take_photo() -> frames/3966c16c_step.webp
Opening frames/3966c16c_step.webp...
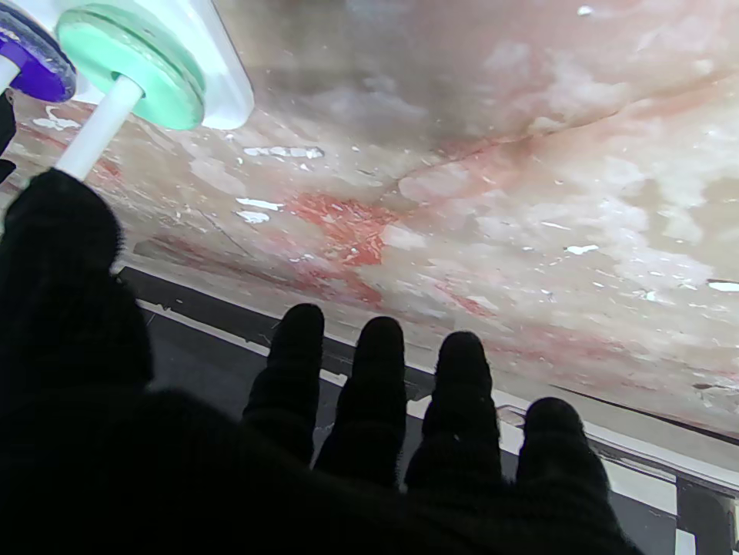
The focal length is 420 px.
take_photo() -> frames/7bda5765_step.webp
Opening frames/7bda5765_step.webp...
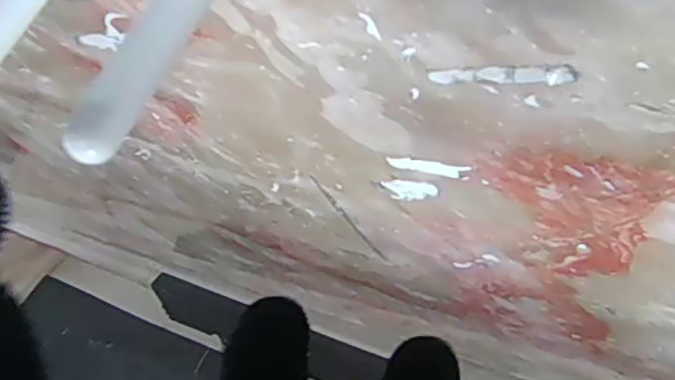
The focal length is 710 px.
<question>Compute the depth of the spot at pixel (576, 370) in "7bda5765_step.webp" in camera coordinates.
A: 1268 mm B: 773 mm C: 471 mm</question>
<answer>C: 471 mm</answer>
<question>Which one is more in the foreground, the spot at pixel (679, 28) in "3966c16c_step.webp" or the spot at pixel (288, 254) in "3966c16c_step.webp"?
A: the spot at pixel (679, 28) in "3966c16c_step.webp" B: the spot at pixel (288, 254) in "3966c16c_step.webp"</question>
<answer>A: the spot at pixel (679, 28) in "3966c16c_step.webp"</answer>
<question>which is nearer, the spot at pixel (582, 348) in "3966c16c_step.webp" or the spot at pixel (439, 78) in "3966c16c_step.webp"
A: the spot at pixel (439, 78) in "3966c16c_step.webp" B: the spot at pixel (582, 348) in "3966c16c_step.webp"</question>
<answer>A: the spot at pixel (439, 78) in "3966c16c_step.webp"</answer>
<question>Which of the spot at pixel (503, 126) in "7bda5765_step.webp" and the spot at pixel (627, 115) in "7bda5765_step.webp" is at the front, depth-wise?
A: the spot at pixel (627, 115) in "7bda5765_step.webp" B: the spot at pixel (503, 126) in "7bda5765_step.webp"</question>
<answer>A: the spot at pixel (627, 115) in "7bda5765_step.webp"</answer>
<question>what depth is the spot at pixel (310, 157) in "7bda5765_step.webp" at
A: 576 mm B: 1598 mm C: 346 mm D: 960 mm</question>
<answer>C: 346 mm</answer>
